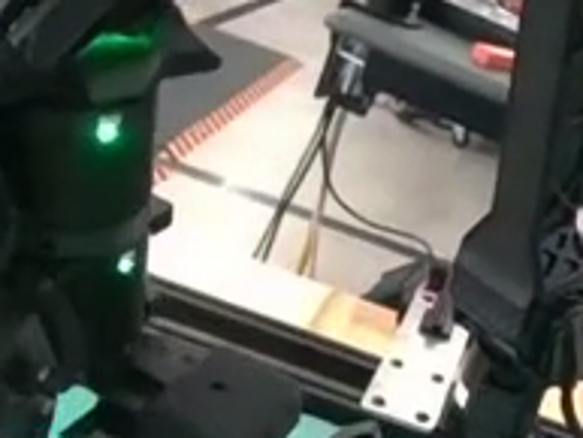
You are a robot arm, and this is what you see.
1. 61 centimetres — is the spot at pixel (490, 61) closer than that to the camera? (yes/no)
no
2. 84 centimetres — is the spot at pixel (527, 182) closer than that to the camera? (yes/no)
yes
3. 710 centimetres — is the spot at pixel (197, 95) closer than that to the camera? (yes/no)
yes
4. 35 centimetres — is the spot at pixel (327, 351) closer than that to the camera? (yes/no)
no
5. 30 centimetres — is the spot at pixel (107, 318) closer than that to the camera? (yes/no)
no
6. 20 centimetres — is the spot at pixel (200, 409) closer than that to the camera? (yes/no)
no
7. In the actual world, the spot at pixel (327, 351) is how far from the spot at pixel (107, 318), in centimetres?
34.6 centimetres
